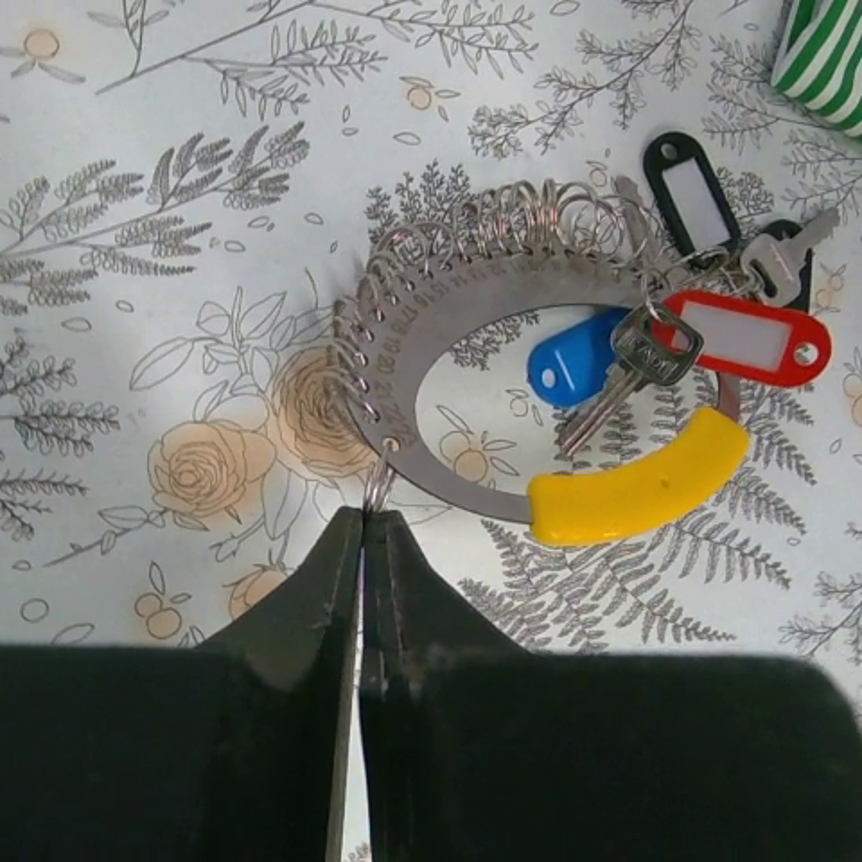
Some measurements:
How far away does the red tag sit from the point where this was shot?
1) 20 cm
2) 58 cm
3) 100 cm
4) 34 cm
1) 20 cm
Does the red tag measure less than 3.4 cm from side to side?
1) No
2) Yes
2) Yes
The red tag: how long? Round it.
4 cm
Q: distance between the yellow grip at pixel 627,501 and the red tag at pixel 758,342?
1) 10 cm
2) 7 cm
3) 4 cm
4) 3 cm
2) 7 cm
